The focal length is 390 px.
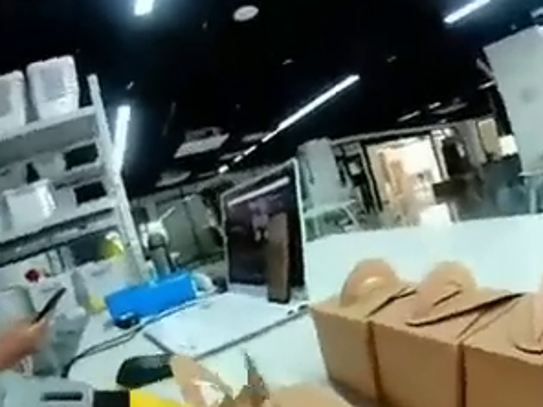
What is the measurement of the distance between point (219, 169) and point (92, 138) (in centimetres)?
336.9

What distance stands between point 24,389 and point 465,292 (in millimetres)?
317

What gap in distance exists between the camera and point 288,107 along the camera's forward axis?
5439mm

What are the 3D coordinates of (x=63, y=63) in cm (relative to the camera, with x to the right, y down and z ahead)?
(-131.5, -98.5, 216.6)

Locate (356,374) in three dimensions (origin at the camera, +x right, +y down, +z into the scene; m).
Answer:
(0.082, 0.154, 0.324)

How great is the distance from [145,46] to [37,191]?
1856mm

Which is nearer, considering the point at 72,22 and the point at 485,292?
the point at 485,292

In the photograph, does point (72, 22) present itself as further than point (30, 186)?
Yes

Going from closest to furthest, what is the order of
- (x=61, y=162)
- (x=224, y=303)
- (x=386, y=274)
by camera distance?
1. (x=386, y=274)
2. (x=224, y=303)
3. (x=61, y=162)

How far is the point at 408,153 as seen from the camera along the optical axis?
17.330ft

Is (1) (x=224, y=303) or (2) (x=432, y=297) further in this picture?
(1) (x=224, y=303)

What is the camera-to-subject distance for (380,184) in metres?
5.307

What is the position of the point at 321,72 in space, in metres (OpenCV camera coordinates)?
(0.675, -1.718, 4.815)

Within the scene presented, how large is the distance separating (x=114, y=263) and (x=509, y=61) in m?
5.271

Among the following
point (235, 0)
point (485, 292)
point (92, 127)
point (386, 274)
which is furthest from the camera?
point (235, 0)

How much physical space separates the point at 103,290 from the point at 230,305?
1497mm

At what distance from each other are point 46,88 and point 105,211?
2.996 ft

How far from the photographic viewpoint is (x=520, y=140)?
14.693ft

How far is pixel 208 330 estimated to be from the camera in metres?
0.653

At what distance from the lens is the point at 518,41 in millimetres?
4078

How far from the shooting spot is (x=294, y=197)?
680 millimetres

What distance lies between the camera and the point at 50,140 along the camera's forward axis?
7.257 ft

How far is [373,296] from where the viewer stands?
0.341m
